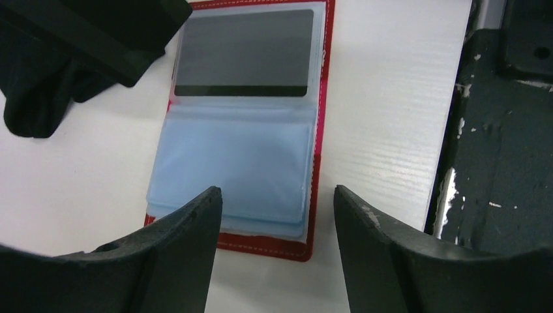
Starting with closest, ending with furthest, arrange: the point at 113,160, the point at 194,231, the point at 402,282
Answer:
the point at 402,282, the point at 194,231, the point at 113,160

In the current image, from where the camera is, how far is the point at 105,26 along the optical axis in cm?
12.4

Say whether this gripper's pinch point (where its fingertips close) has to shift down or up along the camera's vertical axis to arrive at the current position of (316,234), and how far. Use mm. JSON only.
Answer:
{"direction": "down", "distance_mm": 23}

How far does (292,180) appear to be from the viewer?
0.150 meters

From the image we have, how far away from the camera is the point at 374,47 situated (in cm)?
16.2

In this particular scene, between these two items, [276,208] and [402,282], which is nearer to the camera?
[402,282]

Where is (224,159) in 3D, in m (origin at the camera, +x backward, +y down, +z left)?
(-0.162, 0.001, 0.033)

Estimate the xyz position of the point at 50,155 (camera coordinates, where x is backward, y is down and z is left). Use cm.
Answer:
(-20.9, -0.1, 17.2)

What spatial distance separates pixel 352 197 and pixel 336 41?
9.8 centimetres

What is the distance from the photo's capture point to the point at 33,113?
200 millimetres

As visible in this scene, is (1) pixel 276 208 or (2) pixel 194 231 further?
(1) pixel 276 208

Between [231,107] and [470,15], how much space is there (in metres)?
0.143

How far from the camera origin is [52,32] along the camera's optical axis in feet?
0.371

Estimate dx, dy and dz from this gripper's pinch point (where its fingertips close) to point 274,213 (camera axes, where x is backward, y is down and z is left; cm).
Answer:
(0.0, 1.1, 0.1)

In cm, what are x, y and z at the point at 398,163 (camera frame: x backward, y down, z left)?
(-14.8, 0.4, -6.2)

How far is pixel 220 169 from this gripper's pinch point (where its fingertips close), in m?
0.036

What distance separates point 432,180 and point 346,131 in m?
0.051

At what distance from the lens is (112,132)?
19.8cm

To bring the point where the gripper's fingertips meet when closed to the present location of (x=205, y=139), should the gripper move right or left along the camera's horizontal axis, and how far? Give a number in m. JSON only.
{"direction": "left", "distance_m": 0.043}

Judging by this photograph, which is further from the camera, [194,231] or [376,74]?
[376,74]

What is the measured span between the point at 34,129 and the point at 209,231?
0.587ft

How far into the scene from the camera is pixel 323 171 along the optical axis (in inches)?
6.16

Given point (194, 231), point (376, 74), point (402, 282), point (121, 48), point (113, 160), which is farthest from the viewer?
point (113, 160)

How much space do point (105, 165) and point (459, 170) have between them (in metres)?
0.217

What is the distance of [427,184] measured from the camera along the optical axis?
14.3cm

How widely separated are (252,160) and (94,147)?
0.125 metres

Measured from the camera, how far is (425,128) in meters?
0.148
